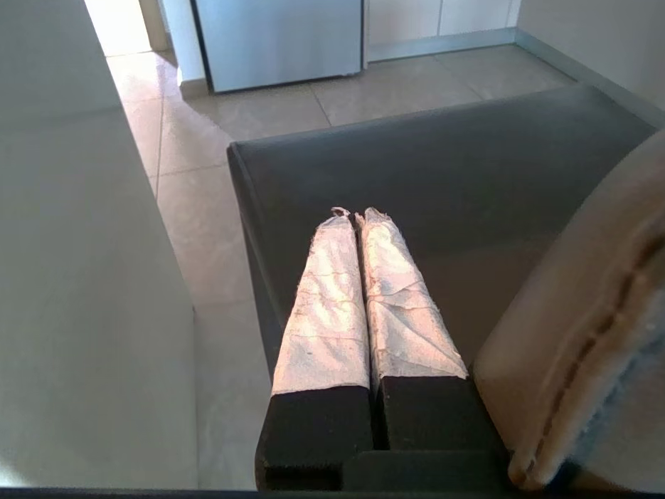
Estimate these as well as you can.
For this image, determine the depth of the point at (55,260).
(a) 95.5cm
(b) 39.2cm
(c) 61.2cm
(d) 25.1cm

b

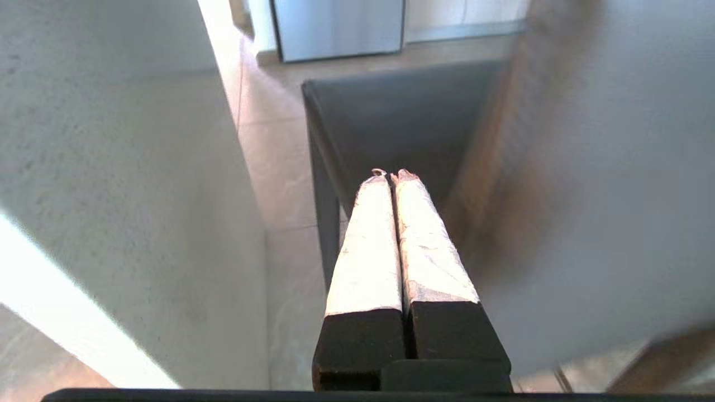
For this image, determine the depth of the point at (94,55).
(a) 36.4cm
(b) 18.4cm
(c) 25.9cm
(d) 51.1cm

c

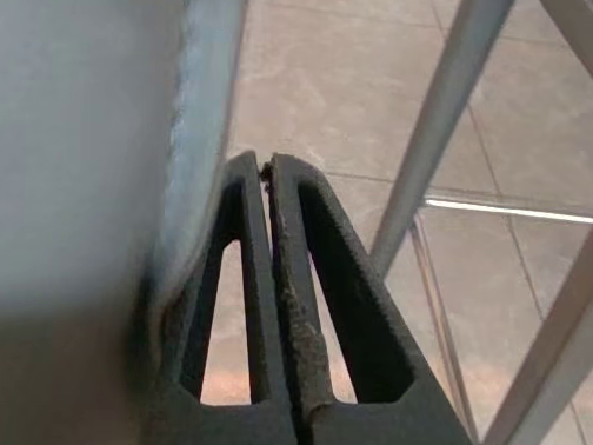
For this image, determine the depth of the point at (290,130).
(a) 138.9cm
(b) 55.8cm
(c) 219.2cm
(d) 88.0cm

a

